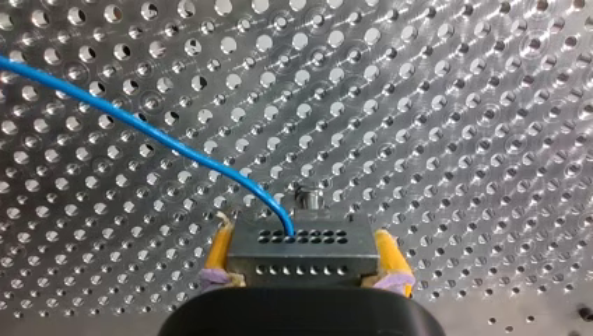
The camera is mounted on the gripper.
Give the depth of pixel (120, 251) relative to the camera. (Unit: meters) Somewhere near 0.300 meters.
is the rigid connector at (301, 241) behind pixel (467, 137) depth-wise No.
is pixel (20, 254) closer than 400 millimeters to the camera Yes.
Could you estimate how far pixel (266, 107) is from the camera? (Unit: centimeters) It's roughly 25.2 centimeters from the lens.
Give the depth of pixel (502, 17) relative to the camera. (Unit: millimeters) Roughly 228 millimeters from the viewpoint.
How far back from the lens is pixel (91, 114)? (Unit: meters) 0.254 meters or so.
